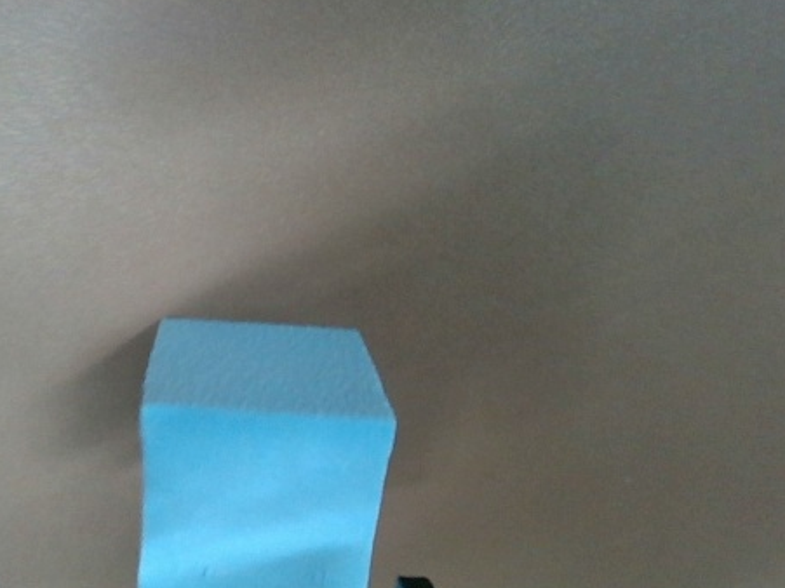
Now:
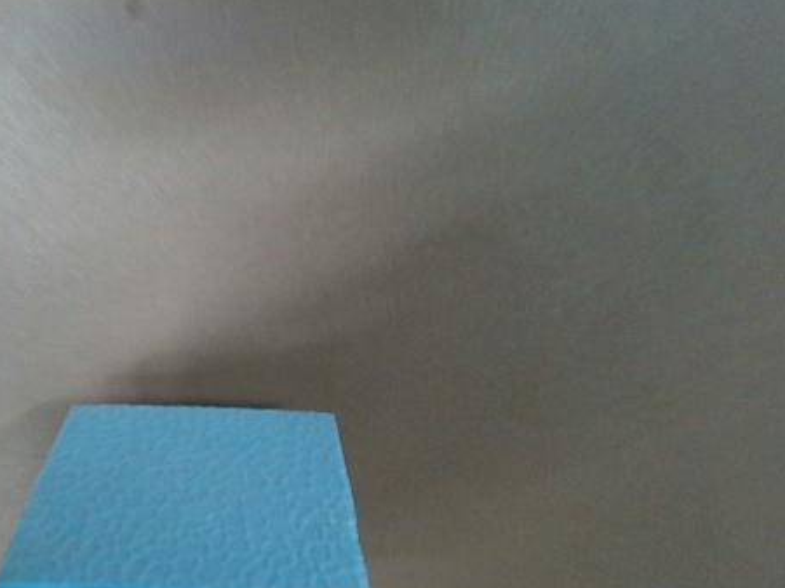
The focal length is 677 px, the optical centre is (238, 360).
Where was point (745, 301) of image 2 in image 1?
[698, 189]
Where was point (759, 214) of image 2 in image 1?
[708, 111]
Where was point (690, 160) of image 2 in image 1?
[647, 64]
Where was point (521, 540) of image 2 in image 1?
[510, 410]
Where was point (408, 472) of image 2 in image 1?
[410, 348]
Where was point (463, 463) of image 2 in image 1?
[458, 340]
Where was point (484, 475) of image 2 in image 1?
[477, 351]
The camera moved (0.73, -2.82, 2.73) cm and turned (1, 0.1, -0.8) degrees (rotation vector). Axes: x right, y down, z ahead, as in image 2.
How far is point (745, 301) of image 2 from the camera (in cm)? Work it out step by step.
In image 1: (698, 189)
Lens distortion: small
With the camera's turn undone = (698, 189) rotated by (-1, -0.1, 0.8) degrees = (697, 208)
Parallax in y = 208 − 301 = -93 px
Pixels from centre = 208 − 360 = -152 px
Depth = (focal length × move down − pixels from centre × move ahead) / parallax = (677 × (-2.82) − (-152) × 2.73) / (-93) = (-1909.14 − (-414.96)) / (-93) = -1494.18 / (-93) = 16.1 cm
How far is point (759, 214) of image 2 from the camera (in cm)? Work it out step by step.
In image 1: (708, 111)
Lens distortion: small
With the camera's turn undone = (708, 111) rotated by (-1, -0.1, 0.8) degrees = (707, 131)
Parallax in y = 131 − 214 = -83 px
Pixels from centre = 131 − 360 = -229 px
Depth = (focal length × move down − pixels from centre × move ahead) / parallax = (677 × (-2.82) − (-229) × 2.73) / (-83) = (-1909.14 − (-625.17)) / (-83) = -1283.97 / (-83) = 15.5 cm
